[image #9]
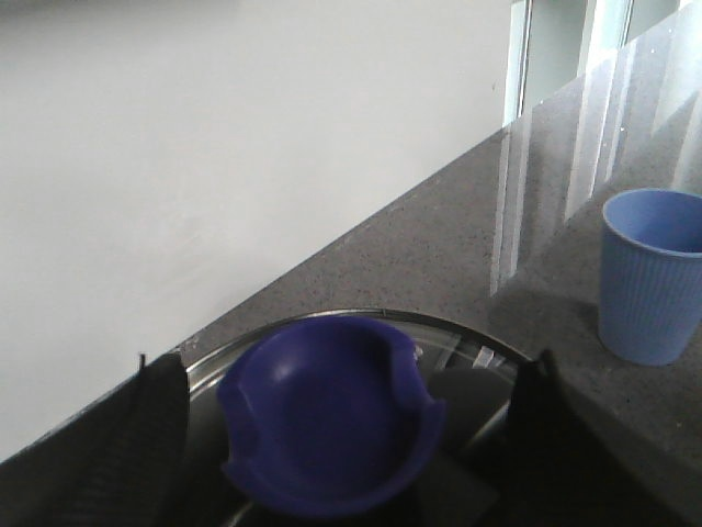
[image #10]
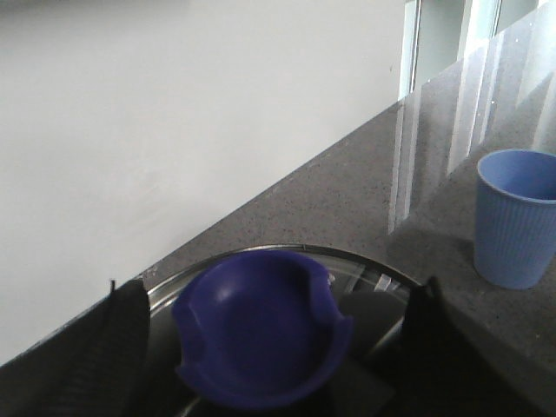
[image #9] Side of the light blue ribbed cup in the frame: right.
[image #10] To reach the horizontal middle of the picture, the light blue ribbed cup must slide left.
